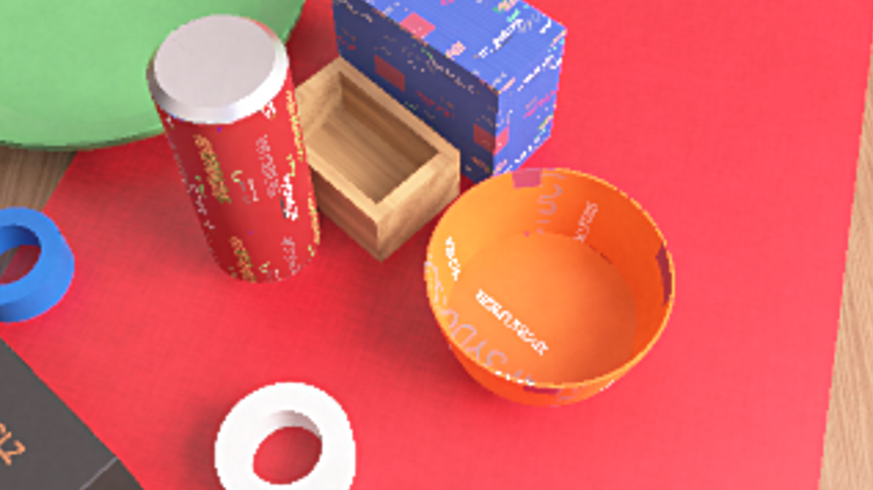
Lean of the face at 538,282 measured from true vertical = 90 degrees
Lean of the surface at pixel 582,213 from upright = 12 degrees
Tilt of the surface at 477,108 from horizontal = 90 degrees
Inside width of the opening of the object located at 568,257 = 0.104 meters
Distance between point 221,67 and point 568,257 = 0.195 meters
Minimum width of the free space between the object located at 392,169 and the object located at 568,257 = 0.021 meters
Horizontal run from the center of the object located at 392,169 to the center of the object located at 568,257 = 0.115 meters
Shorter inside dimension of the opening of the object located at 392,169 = 0.041 meters
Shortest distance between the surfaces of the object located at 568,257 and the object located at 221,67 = 0.058 meters
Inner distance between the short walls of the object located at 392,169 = 0.070 meters
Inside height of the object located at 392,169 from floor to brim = 0.031 meters
